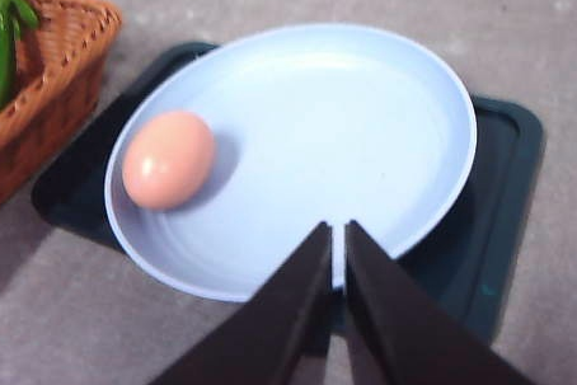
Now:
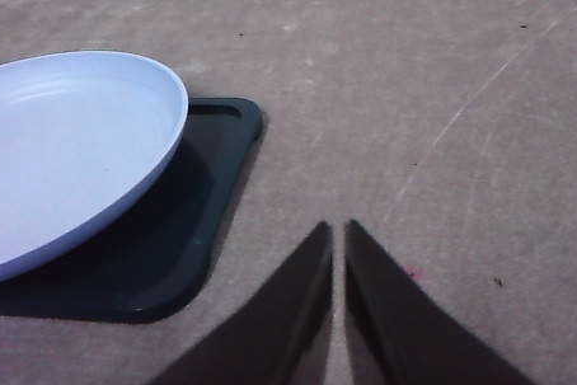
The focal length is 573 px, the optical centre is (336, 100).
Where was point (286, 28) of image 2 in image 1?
[558, 6]
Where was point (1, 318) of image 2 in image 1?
hidden
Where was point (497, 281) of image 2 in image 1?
out of view
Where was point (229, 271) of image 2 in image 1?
[519, 330]
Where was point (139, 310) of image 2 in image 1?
hidden
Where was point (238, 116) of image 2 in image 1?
[515, 129]
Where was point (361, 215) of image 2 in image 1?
out of view
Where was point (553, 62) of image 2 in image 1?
out of view
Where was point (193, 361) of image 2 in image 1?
on the gripper
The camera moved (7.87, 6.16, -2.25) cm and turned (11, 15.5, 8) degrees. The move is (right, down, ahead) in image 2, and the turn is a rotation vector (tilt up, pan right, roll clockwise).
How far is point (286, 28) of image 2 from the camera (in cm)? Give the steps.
Match in image 1: (558, 6)
Lens distortion: small
Corrected for the turn = (558, 6) rotated by (-11, -15.5, -8) degrees = (385, 102)
Disparity in x = 385 - 286 = 99 px
Pixels from centre = 385 - 336 = 49 px
Depth = (focal length * move right - pixels from centre * move ahead) / disparity = (573 * 7.87 - 49 * (-2.25)) / 99 = (4509.51 - (-110.25)) / 99 = 4619.76 / 99 = 46.7 cm
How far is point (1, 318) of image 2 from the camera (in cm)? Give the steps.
Match in image 1: hidden, so can't triangulate
Depth ~ 25.2 cm
